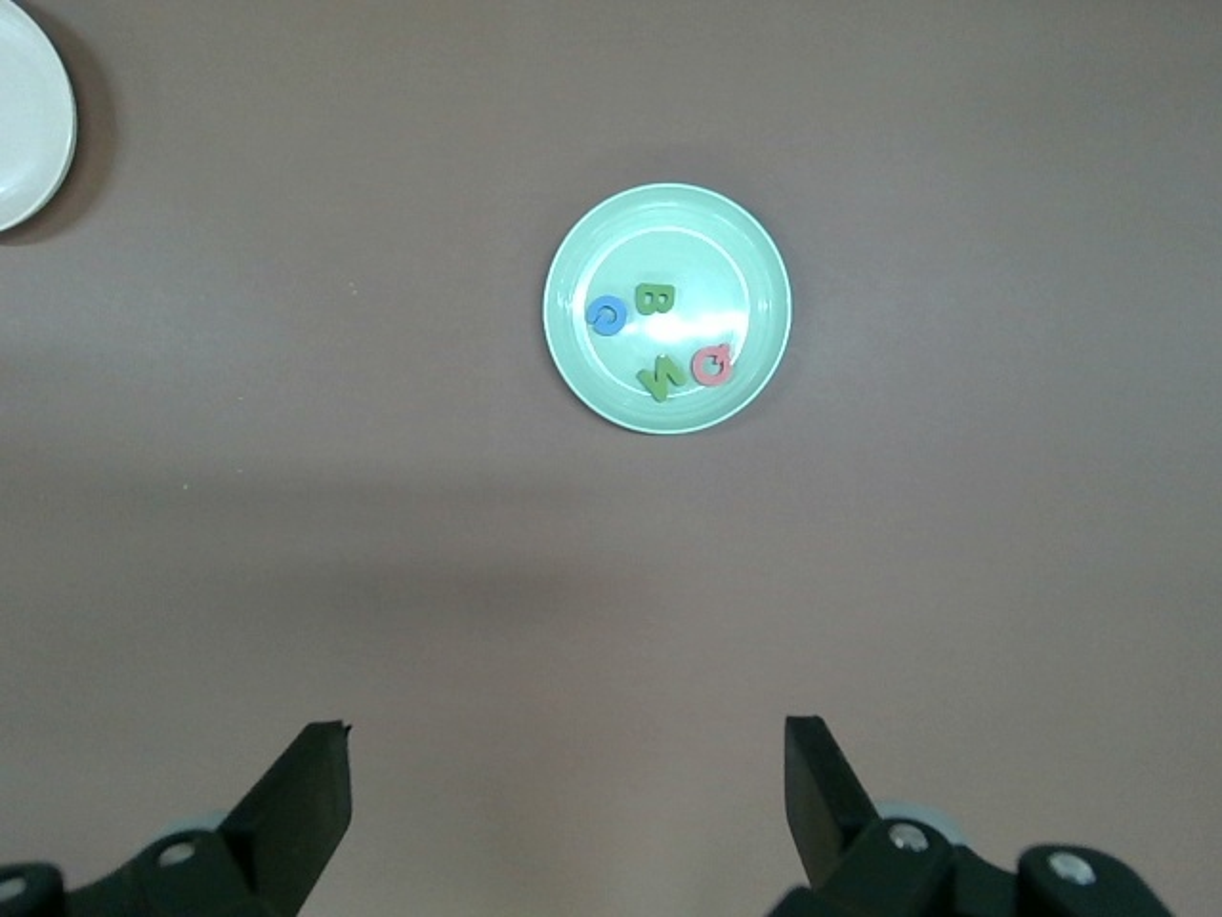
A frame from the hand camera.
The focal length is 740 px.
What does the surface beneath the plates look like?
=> Plain, smooth, greyish-brown
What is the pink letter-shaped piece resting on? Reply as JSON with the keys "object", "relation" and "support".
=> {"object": "pink letter-shaped piece", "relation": "on", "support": "mint-green plate"}
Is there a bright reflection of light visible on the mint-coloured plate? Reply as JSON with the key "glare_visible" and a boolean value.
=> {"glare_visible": true}
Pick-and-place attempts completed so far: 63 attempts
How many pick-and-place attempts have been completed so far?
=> So far, 63 attempts have been completed.
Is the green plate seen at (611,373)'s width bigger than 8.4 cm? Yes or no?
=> Yes
